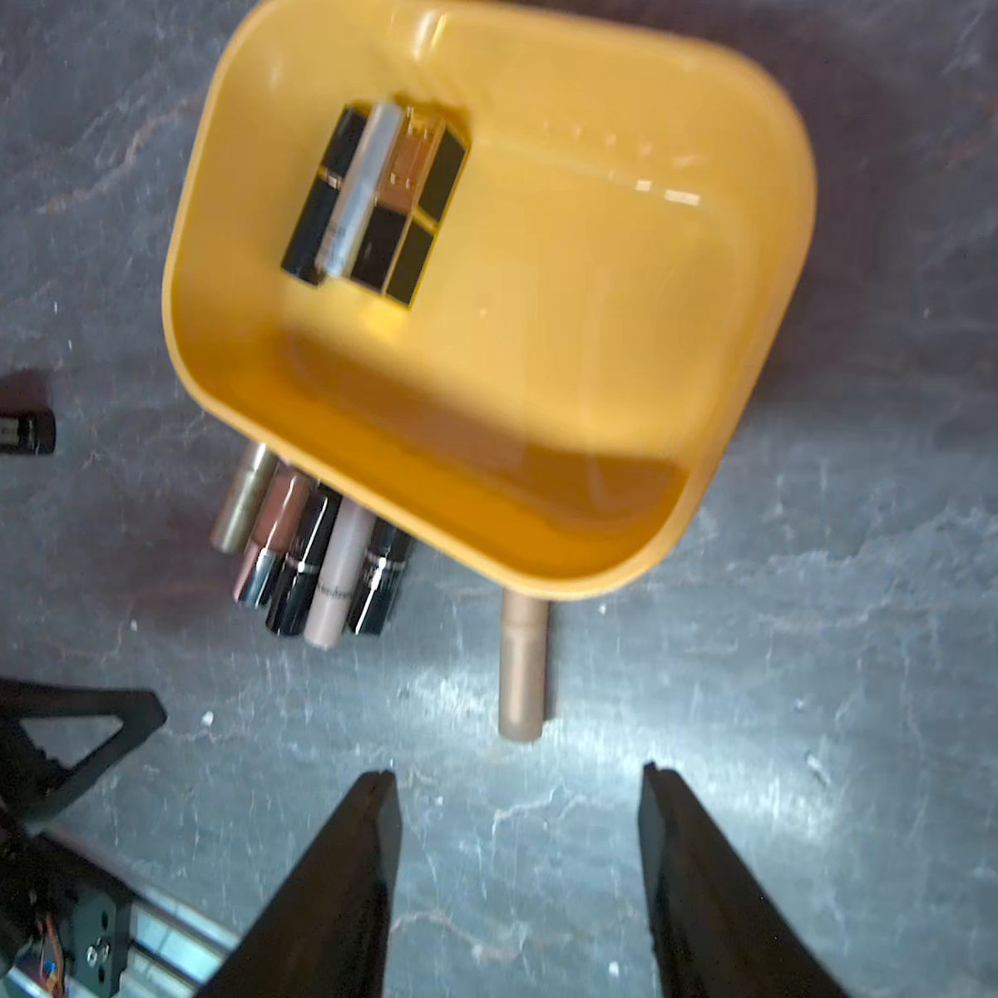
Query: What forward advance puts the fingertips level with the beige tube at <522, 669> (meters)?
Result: 0.122 m
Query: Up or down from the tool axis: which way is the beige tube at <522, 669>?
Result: down
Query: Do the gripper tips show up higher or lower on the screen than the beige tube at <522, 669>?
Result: lower
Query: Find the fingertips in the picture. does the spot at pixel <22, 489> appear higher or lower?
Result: higher
